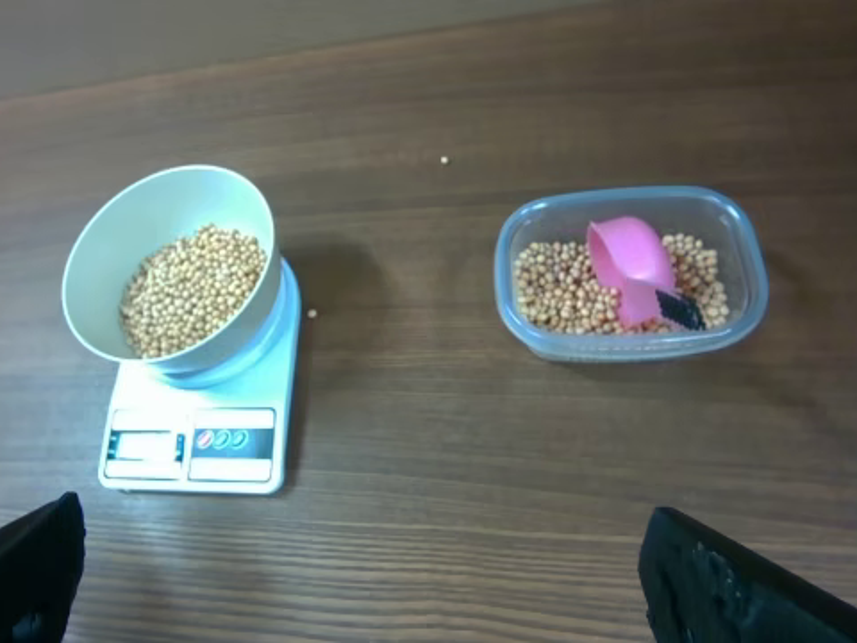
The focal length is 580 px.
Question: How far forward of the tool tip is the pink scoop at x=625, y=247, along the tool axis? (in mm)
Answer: approx. 273 millimetres

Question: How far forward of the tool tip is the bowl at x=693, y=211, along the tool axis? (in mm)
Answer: approx. 315 millimetres

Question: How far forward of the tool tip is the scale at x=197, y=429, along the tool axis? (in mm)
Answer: approx. 299 millimetres

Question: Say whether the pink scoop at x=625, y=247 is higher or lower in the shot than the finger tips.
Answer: higher

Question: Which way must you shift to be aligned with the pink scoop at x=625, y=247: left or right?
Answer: right

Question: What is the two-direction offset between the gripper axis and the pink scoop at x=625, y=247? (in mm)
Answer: right by 160 millimetres, then down by 36 millimetres

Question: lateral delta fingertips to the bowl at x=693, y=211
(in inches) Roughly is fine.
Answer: right by 9 inches

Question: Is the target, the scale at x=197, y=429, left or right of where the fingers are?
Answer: left

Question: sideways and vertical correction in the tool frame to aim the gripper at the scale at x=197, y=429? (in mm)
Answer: left by 131 millimetres, then down by 191 millimetres

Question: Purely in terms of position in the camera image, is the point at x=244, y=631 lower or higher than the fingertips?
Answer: lower

